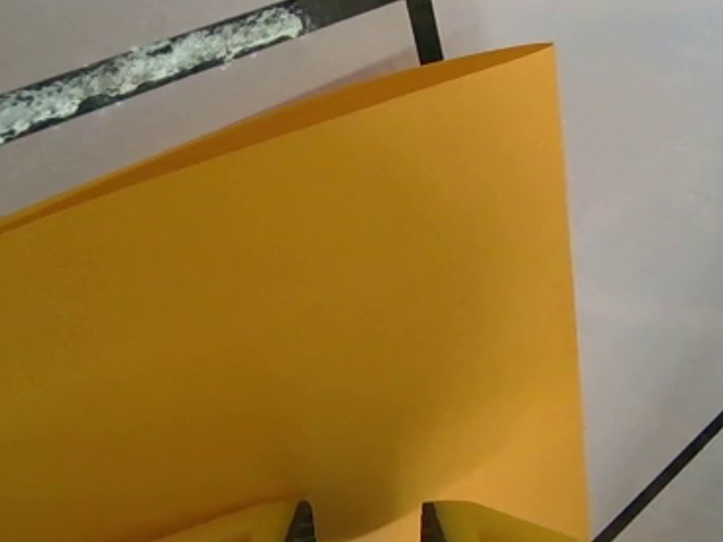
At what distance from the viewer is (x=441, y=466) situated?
103 mm

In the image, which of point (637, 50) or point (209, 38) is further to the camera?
point (637, 50)

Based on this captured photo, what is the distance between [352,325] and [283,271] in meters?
0.012

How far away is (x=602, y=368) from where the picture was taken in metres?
0.128

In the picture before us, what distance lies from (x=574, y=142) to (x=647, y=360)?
1.77 inches

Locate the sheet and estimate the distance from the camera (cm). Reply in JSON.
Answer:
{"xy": [222, 328], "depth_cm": 7.9}

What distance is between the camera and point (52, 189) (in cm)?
7.0

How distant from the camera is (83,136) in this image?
0.071 m

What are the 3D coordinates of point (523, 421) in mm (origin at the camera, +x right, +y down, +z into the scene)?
(23, 21, 112)

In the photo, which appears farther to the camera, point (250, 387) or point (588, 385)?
point (588, 385)

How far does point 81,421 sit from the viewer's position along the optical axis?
0.073 metres

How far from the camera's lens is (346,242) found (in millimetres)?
86

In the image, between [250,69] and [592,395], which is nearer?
[250,69]

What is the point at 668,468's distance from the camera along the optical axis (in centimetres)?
14.7

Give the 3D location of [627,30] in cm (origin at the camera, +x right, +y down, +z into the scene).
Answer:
(4.0, -3.6, 11.7)

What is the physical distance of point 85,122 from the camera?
0.233ft
